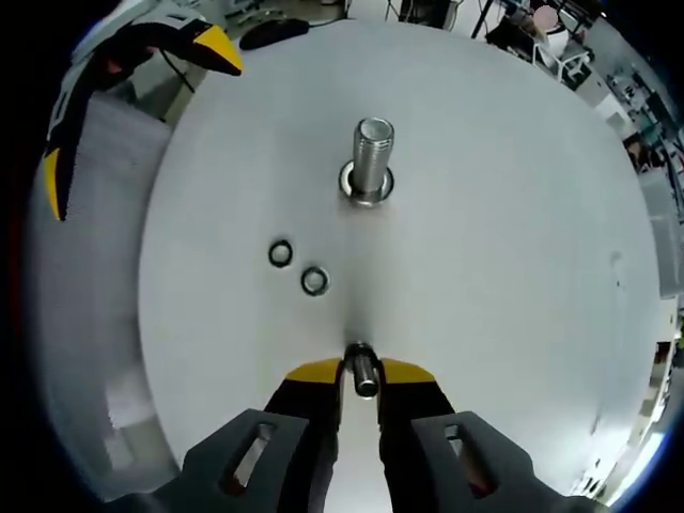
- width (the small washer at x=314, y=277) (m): 0.019
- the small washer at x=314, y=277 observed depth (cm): 14.6
